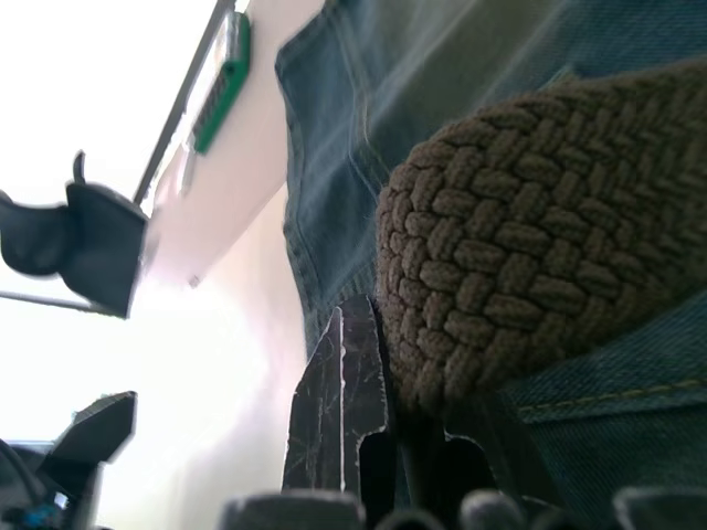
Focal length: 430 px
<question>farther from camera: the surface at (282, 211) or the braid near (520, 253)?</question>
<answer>That would be the surface at (282, 211).</answer>
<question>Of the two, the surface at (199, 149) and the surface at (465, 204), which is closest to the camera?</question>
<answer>The surface at (465, 204) is closer to the camera.</answer>
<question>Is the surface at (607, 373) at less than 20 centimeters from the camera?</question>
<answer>Yes</answer>
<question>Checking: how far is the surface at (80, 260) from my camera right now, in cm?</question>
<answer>The camera is 103.6 centimeters from the surface at (80, 260).</answer>
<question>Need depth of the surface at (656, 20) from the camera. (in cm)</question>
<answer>Its depth is about 11.1 centimeters.</answer>
